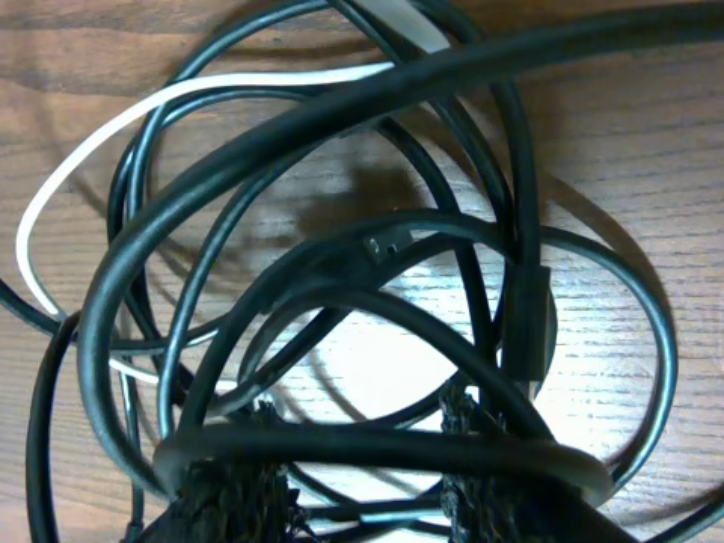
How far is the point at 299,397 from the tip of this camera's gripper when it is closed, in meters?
0.08

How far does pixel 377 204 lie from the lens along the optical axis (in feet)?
0.44

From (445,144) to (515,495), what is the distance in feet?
0.28

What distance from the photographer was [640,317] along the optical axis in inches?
5.13

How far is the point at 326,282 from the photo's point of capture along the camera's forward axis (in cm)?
12.3

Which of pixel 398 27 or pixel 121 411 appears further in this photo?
pixel 121 411

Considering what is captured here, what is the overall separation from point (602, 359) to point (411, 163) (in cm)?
7.6

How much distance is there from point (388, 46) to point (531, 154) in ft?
0.14

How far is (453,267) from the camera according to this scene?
137 mm

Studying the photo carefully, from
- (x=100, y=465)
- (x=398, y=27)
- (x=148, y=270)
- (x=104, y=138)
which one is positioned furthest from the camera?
(x=100, y=465)

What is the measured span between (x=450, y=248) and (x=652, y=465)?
3.76 inches

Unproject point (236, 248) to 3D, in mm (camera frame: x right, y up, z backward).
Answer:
(-39, 7, -151)

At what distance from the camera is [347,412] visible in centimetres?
16.9

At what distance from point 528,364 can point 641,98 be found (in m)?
0.06

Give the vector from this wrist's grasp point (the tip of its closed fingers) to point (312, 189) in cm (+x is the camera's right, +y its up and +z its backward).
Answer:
(-1.1, 5.7, -4.2)

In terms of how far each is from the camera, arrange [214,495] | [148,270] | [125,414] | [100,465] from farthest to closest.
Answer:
[100,465] → [125,414] → [148,270] → [214,495]

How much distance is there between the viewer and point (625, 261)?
123 mm

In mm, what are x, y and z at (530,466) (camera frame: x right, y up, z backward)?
(24, -28, -71)

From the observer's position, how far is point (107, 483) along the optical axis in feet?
0.74

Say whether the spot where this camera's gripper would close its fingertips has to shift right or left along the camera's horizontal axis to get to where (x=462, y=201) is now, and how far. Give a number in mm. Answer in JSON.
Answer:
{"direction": "right", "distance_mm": 29}

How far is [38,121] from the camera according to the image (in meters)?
0.15

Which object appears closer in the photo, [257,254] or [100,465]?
[257,254]

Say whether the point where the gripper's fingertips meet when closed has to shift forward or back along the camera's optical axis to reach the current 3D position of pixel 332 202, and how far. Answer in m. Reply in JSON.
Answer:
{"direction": "forward", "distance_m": 0.042}

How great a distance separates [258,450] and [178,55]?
10.7cm

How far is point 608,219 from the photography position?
0.12m

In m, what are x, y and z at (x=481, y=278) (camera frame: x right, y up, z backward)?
(0.030, -0.002, -0.125)

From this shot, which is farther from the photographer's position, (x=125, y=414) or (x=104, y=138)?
(x=125, y=414)
